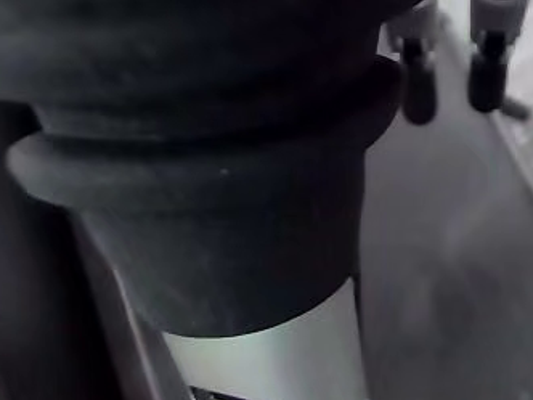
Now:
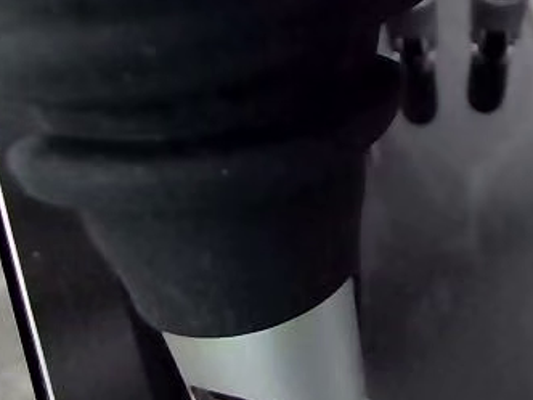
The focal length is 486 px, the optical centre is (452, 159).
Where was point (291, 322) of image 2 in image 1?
on the gripper
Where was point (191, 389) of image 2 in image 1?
on the gripper
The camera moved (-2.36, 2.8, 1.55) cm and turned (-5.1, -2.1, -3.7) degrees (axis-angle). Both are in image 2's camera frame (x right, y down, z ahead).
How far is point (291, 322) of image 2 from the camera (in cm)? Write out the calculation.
Match in image 1: it moves with the camera, so can't triangulate
Depth by eye: about 6.8 cm
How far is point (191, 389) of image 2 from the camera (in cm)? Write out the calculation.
Match in image 1: it moves with the camera, so can't triangulate
Depth by eye: about 7.4 cm
